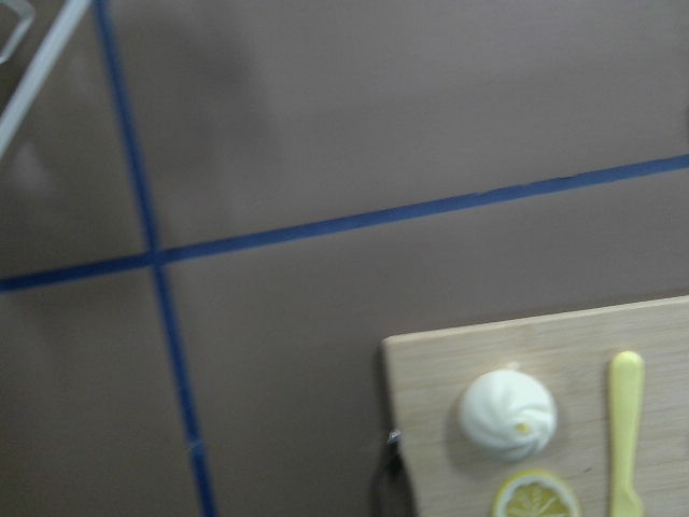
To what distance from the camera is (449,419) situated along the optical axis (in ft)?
1.078

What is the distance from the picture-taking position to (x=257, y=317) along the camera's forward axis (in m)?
0.341

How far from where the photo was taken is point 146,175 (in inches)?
13.36

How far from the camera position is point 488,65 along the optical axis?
34.8 centimetres

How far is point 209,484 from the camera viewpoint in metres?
0.339

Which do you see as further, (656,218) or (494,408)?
(656,218)

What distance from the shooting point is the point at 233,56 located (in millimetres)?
341

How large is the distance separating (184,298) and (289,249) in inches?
3.08

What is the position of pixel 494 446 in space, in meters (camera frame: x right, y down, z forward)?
(0.096, 0.118, 0.320)

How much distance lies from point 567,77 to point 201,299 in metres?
0.298

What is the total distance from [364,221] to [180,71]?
0.161 metres

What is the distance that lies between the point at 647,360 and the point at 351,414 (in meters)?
0.209

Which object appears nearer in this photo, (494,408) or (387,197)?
(494,408)

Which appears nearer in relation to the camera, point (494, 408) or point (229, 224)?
point (494, 408)

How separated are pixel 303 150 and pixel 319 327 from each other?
0.122 m

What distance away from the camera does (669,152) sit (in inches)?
13.93

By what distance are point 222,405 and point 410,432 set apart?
12.8 cm

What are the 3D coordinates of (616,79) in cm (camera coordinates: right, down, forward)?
(19.1, -12.9, 35.2)

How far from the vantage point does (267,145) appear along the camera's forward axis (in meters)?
0.343

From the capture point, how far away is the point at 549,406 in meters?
0.332

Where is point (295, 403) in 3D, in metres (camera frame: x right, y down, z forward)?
(-0.034, 0.097, 0.341)
